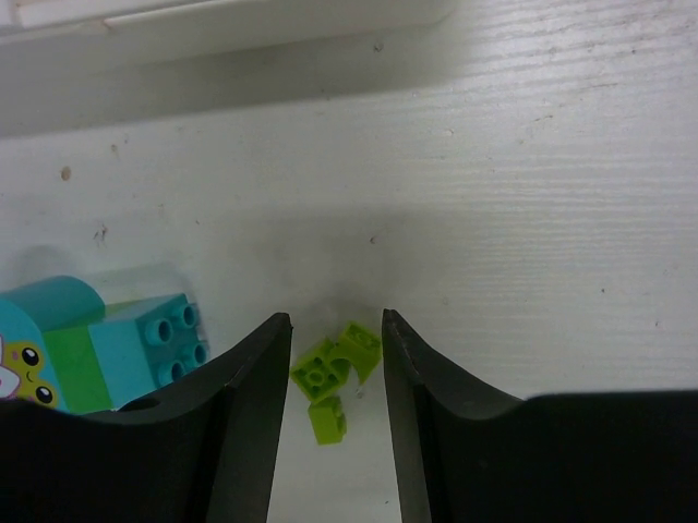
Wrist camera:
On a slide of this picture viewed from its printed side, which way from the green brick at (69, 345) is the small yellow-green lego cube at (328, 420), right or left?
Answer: right
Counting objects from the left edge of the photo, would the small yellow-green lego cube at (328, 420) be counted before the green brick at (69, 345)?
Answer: no
